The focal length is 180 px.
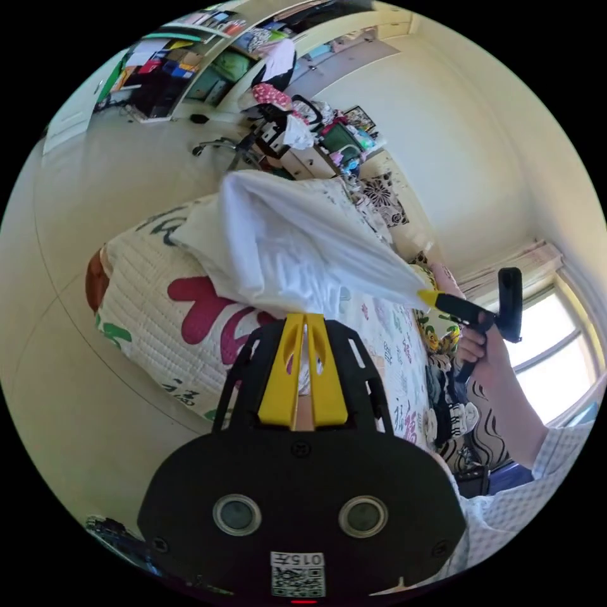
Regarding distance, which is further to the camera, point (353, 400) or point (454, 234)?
point (454, 234)

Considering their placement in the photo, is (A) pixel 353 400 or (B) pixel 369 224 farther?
(B) pixel 369 224

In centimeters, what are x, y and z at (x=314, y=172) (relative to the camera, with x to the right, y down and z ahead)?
(9.4, -142.0, 151.7)

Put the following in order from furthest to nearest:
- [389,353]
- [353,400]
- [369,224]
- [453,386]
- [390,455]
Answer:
[369,224]
[453,386]
[389,353]
[353,400]
[390,455]

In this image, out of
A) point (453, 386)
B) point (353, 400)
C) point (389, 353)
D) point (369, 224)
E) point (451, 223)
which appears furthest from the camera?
point (451, 223)

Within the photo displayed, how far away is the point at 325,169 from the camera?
1483 millimetres

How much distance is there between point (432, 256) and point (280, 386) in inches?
115.09

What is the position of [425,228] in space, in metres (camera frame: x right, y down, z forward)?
(1.668, -1.129, 1.996)

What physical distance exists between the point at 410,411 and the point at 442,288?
1.61m

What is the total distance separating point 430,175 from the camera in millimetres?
1548

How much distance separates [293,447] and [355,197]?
5.935 feet

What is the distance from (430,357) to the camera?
1.48 meters

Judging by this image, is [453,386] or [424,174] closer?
[453,386]

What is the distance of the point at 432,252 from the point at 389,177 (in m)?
1.25

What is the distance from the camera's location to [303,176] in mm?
1564

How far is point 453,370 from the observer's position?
1.02 m

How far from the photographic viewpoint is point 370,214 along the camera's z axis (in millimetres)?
1569

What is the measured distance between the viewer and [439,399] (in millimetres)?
993

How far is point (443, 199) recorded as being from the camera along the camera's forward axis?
5.517 feet

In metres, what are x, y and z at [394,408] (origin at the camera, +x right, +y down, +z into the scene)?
(0.280, 0.312, 0.470)

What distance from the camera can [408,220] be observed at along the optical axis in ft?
6.31

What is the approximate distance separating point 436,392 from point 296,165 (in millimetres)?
2425

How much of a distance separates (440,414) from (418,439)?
30.5 cm
